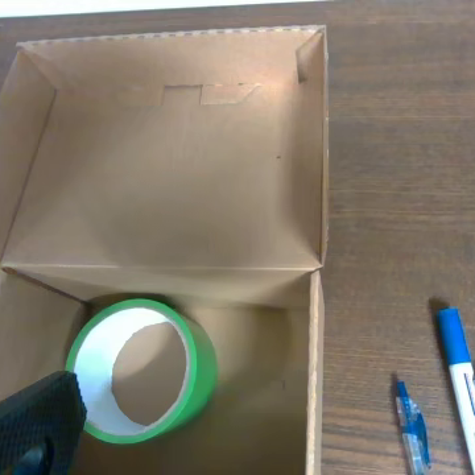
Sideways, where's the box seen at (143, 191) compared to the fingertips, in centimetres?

I'd say 9.0 cm left.

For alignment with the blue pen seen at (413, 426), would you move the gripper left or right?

That's right.

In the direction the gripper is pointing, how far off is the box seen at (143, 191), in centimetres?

17.7 cm or so.

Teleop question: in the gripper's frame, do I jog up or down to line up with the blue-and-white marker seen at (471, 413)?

The gripper should go down.

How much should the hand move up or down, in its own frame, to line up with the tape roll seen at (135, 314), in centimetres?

You'd move 10.5 cm down.

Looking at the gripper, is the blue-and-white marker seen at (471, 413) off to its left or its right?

For the blue-and-white marker seen at (471, 413), it's right.

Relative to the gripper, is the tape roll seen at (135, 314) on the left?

yes

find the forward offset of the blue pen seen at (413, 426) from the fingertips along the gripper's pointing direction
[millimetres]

About 135 mm, forward only.

